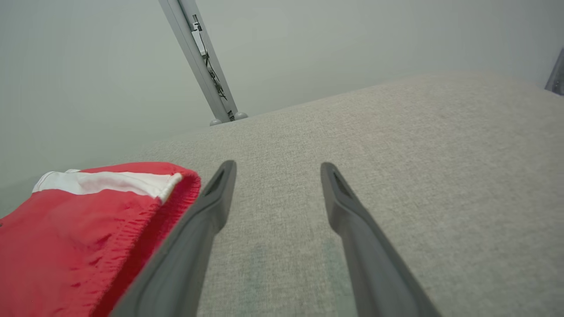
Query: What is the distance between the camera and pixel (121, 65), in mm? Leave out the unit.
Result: 539
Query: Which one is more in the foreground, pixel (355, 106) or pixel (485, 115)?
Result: pixel (485, 115)
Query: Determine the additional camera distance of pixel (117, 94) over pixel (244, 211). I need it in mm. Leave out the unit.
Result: 408
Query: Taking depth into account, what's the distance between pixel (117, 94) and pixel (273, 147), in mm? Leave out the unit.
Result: 581
